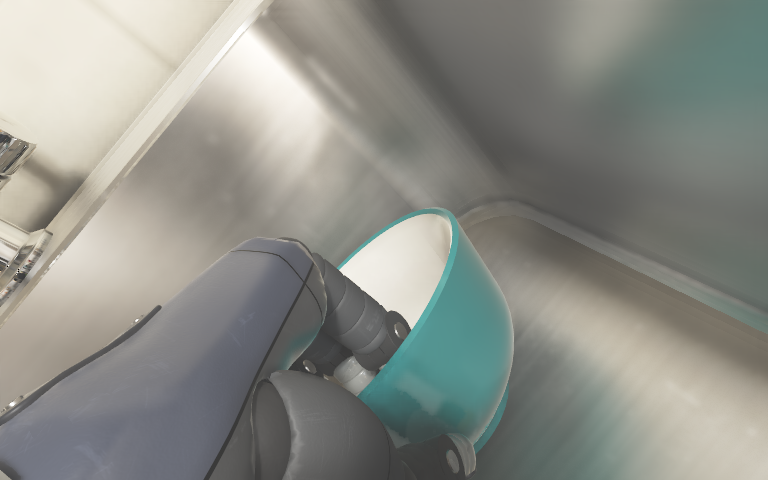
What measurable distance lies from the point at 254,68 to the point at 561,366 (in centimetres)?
20.7

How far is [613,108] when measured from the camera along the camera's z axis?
0.151m

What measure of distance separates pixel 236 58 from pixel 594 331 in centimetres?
21.5

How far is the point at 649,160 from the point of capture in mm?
159

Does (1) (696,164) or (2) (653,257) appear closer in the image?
(1) (696,164)

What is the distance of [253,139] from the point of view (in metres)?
0.265

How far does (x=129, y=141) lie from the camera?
29.3 centimetres

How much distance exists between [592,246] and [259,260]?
0.183 m

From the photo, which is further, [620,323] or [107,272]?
[107,272]

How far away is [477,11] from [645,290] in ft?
0.456

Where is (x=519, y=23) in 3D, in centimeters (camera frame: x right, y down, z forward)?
(4.1, -6.6, 15.2)

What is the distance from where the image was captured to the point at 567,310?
0.781 feet

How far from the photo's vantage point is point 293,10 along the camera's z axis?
0.245m

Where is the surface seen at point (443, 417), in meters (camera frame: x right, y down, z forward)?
(0.020, 0.061, 0.171)

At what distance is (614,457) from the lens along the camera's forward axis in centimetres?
19.0

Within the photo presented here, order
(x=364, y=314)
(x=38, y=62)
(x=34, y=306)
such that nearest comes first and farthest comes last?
(x=364, y=314) < (x=34, y=306) < (x=38, y=62)

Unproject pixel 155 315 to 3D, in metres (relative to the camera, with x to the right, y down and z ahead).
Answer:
(-0.048, 0.016, 0.104)

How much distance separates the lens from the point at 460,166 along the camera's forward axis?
29.6cm

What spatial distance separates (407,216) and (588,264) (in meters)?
0.092

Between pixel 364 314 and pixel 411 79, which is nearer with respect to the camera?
pixel 364 314

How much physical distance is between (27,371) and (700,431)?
31.0cm

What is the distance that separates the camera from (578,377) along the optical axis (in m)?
0.216

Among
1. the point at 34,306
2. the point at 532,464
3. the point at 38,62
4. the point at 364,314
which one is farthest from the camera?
the point at 38,62
